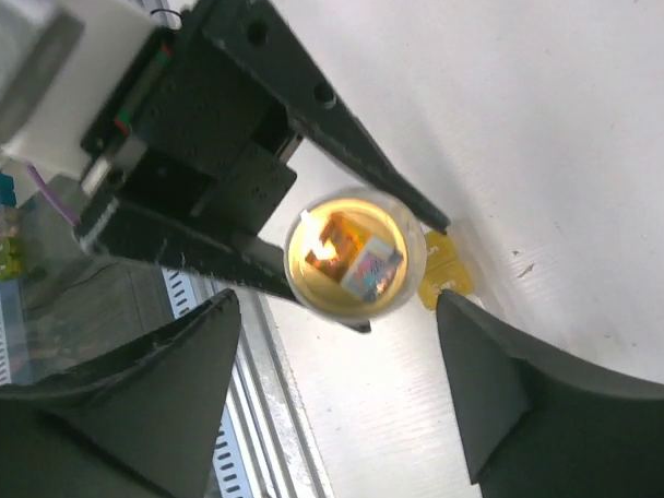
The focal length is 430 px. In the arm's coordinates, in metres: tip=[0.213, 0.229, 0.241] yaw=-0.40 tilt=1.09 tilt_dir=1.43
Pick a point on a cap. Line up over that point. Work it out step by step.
Cap: pixel (355, 256)
Where the gripper would land: (339, 296)
Gap right in the image: about 0.015 m
Gap up in the image: about 0.011 m
Image right, in the arm's axes = (cos(yaw), sin(yaw)) = (cos(-0.40), sin(-0.40)) = (0.921, -0.389)
Image up, in the arm's axes = (-sin(yaw), cos(yaw)) = (0.389, 0.921)
Move = gap right * image right + gap up * image up = 0.015 * (0.921, -0.389) + 0.011 * (0.389, 0.921) = (0.018, 0.004) m
Goal = tip + move = (0.213, 0.229) + (0.018, 0.004) = (0.231, 0.233) m
Length of the move = sqrt(0.018^2 + 0.004^2) = 0.018 m
Already lined up (within 0.02 m)? 0.018 < 0.02, so yes
